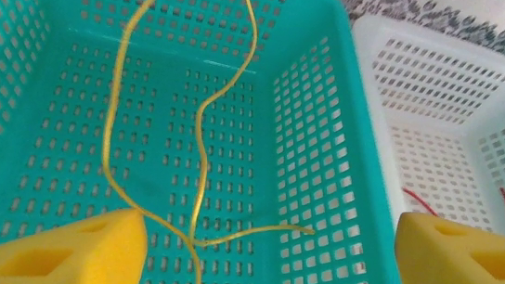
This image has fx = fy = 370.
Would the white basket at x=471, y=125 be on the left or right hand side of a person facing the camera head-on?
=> left
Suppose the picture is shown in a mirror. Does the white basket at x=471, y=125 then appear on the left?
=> yes
